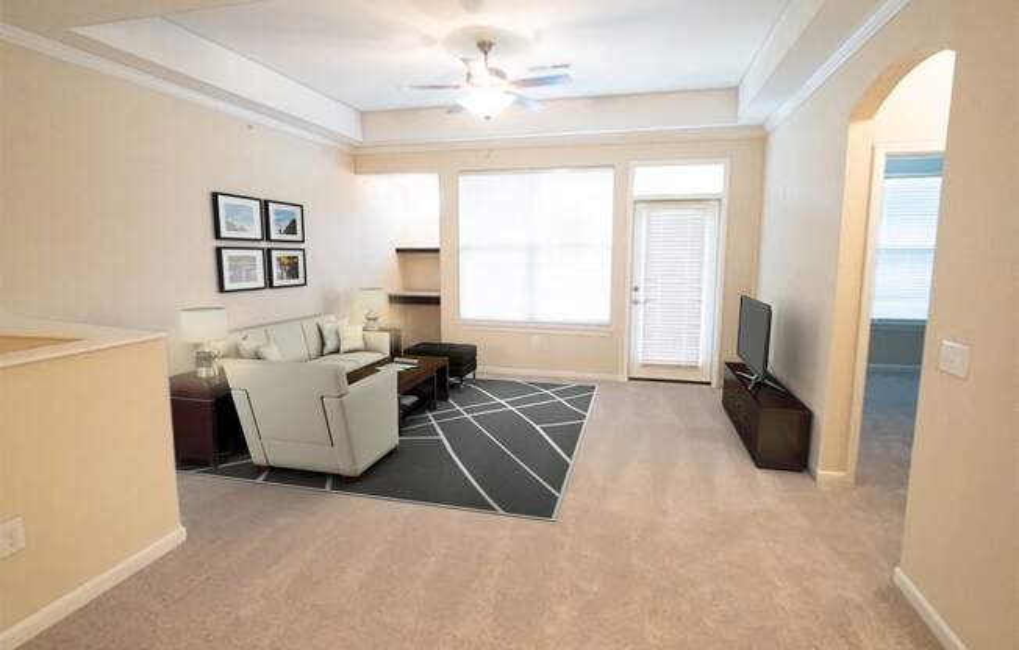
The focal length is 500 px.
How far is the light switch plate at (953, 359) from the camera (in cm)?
190.4
